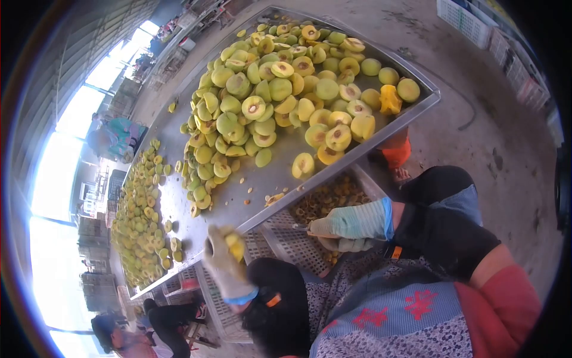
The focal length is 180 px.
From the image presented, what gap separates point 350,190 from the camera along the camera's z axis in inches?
30.41

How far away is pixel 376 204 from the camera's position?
10.26 inches

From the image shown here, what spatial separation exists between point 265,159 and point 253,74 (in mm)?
239

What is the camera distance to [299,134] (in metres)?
0.48

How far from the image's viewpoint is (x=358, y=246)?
27.6cm

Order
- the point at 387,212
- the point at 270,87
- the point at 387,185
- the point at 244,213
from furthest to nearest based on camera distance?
the point at 387,185, the point at 244,213, the point at 270,87, the point at 387,212

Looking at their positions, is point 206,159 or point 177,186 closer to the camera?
point 206,159

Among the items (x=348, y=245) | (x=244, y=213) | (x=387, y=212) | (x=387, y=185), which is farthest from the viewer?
(x=387, y=185)

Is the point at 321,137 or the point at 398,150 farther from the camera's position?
the point at 398,150

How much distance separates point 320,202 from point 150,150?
1.20 metres

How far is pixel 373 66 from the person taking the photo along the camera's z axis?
0.38m

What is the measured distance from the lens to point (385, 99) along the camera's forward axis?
340 mm

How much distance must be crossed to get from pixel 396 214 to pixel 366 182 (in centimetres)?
24.0

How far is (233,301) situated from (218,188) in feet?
1.33

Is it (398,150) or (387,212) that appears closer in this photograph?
(387,212)

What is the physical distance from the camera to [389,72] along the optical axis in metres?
0.34

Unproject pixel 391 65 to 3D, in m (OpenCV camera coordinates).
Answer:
(0.278, -0.342, 0.360)

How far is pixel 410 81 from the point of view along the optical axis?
308 mm

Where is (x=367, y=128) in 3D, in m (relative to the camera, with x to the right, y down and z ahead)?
(0.160, -0.126, 0.340)

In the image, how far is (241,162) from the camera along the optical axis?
1.866 feet

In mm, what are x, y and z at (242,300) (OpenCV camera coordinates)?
(-84, 195, 274)

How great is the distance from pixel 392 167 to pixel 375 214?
20.97 inches

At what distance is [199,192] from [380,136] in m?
0.57
